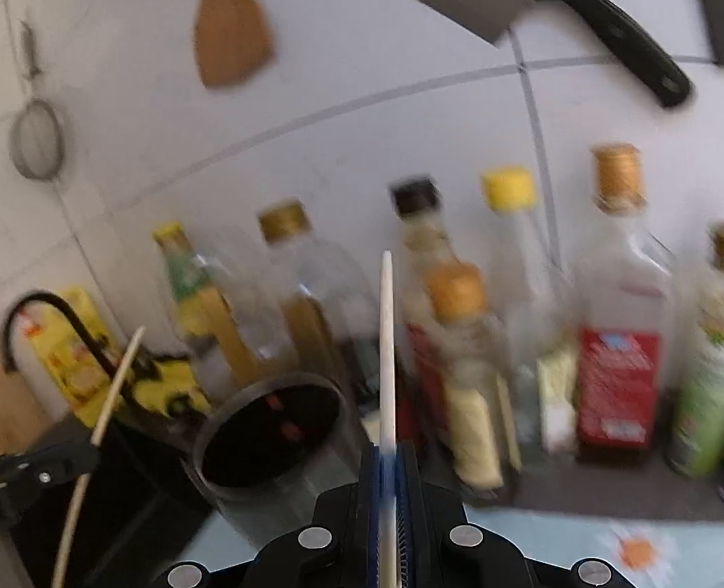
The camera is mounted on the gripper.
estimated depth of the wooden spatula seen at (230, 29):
31 centimeters
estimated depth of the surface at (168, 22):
34 centimeters
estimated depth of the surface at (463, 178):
31 centimeters
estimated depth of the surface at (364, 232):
37 centimeters
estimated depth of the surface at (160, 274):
58 centimeters
